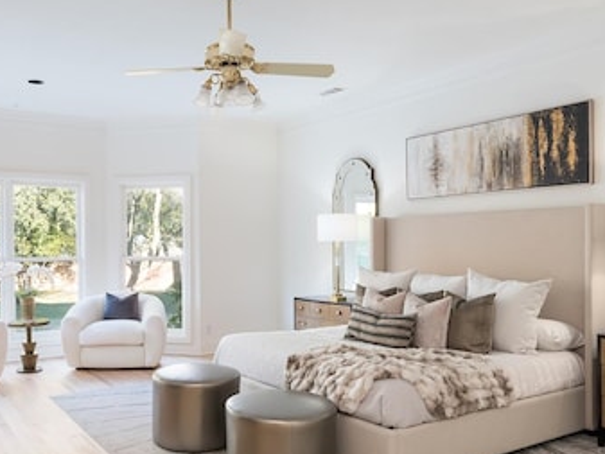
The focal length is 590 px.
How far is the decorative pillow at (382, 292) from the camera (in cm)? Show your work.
Endpoints: (355, 287), (398, 291)
Real size ≈ 36.5 cm
Size in the image = √((398 − 355)² + (291 − 287)²) = 43 px
Distance from the camera = focal length × real size ÷ size in the image = 590 × 36.5 ÷ 43 = 500.8 cm
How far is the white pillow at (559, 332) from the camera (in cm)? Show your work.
Endpoints: (536, 336), (583, 336)
Real size ≈ 31.1 cm
Size in the image = 583 − 536 = 47 px
Distance from the camera = focal length × real size ÷ size in the image = 590 × 31.1 ÷ 47 = 390.4 cm
